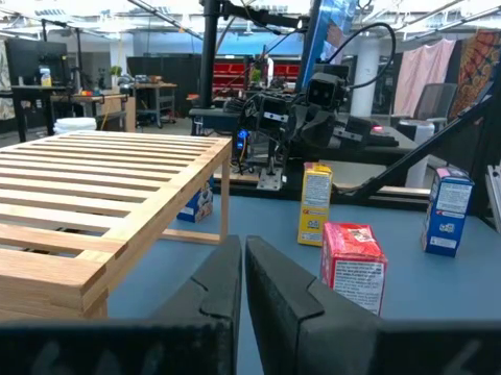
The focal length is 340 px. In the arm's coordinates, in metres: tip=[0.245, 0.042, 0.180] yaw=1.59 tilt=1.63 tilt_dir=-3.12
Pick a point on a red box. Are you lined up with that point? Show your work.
Red box: pixel (354, 260)
Spot straight below the gripper: (239, 321)
Gap right in the image ≈ 0.101 m
Gap up in the image ≈ 0.138 m
Image right, in the arm's axes = (cos(yaw), sin(yaw)) = (cos(1.59), sin(1.59)) = (-0.019, 1.000)
Image up, in the arm's axes = (-sin(yaw), cos(yaw)) = (-1.000, -0.019)
Move = gap right × image right + gap up × image up = 0.101 × (-0.019, 1.000) + 0.138 × (-1.000, -0.019) = (-0.140, 0.098) m
Target = tip + move = (0.245, 0.042) + (-0.140, 0.098) = (0.105, 0.140) m
Length of the move = √((-0.140)² + 0.098²) = 0.171 m
Lined up (within 0.02 m)? 0.171 ≥ 0.02, so no
